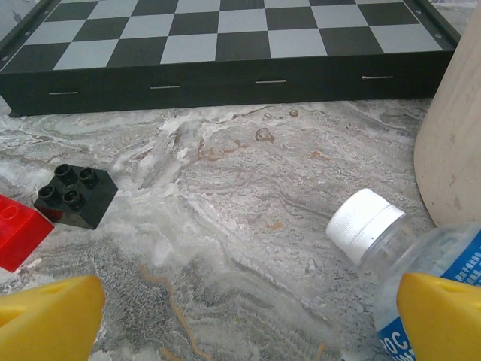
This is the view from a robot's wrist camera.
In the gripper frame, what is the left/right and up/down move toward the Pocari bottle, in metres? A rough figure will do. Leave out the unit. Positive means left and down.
-0.05, 0.00

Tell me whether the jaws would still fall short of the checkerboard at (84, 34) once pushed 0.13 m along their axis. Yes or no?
Yes

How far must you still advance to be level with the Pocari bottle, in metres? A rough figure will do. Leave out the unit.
0.03

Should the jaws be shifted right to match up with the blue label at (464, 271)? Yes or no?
Yes

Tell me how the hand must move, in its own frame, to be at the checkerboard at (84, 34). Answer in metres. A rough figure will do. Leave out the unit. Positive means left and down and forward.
0.14, -0.08, 0.20

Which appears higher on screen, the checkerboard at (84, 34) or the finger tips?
The checkerboard at (84, 34)

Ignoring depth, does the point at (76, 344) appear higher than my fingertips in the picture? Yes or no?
No

